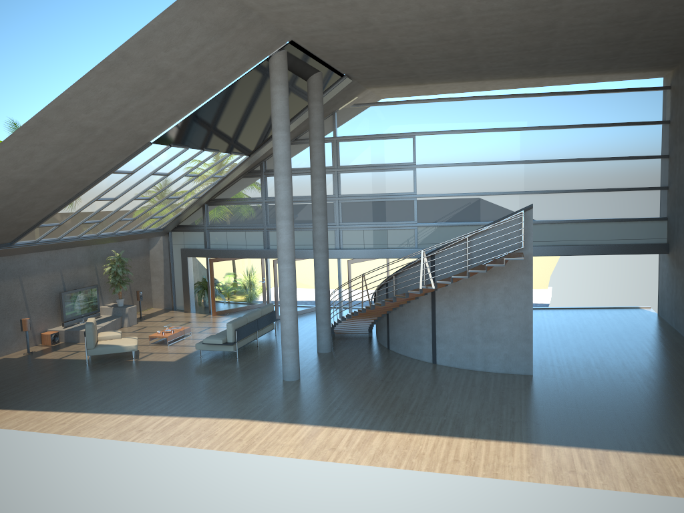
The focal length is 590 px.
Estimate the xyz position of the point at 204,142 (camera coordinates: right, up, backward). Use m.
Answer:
(-3.43, 2.84, -14.80)

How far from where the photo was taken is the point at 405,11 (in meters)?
10.4

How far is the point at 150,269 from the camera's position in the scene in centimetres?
2199

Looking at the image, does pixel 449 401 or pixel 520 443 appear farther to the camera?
pixel 449 401

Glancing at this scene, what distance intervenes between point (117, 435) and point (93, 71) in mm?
6012

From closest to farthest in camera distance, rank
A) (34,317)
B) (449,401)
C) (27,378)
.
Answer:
(449,401)
(27,378)
(34,317)

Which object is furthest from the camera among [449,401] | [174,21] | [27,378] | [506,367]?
[27,378]

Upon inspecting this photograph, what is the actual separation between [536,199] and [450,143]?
9.98 ft

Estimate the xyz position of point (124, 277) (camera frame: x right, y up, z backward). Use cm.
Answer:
(-697, -67, -1900)

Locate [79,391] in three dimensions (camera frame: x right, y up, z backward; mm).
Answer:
(-5534, -2855, -12504)

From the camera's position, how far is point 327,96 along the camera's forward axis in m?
16.2

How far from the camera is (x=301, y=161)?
1886 cm

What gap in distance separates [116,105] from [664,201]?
15.0 meters

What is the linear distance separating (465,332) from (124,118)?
27.3ft

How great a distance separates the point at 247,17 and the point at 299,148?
8.64 m

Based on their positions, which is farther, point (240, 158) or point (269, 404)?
point (240, 158)

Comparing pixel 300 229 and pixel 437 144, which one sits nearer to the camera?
pixel 437 144

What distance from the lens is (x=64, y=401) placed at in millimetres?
11937

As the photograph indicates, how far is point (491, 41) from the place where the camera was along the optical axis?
1266 centimetres

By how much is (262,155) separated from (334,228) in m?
3.23

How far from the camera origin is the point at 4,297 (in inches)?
619

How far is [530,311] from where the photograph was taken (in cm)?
1249

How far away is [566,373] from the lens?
12.7 m
